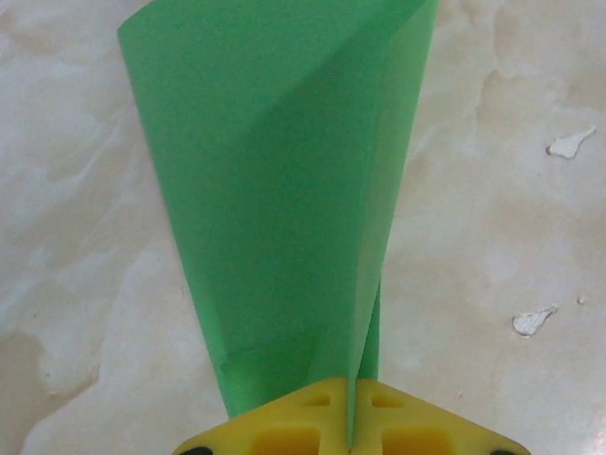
move needed by the fingertips to reach the green paper at 288,189, gripper frame
No need to be exact. Don't use digits. two centimetres left, three centimetres up and four centimetres forward
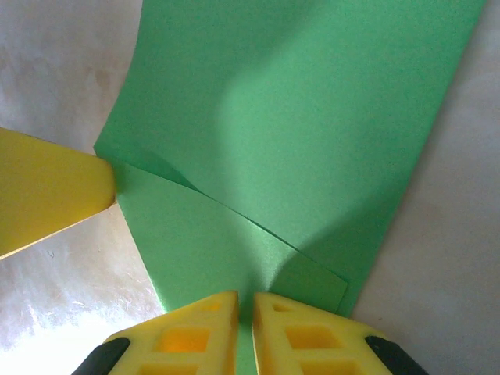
move needed by the fingertips to reach the sheet at 297,117, gripper frame
No need to be exact. Don't use digits. one centimetre right, six centimetres up and one centimetre forward
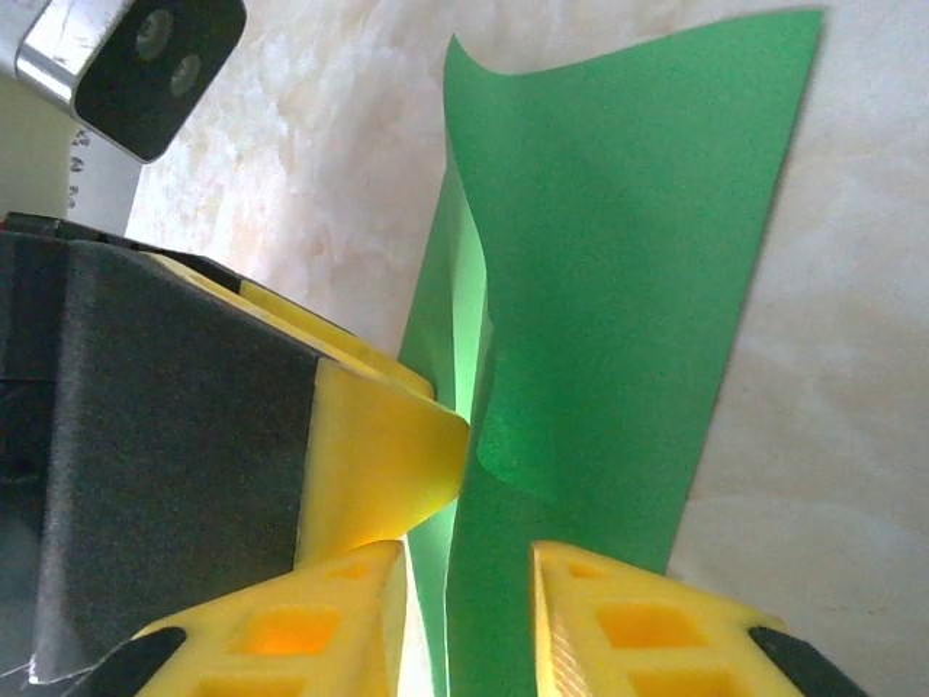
move needed by the fingertips to reach the paper at 624,262, gripper frame
No need to be exact. Don't use digits. three centimetres right, four centimetres up and five centimetres forward
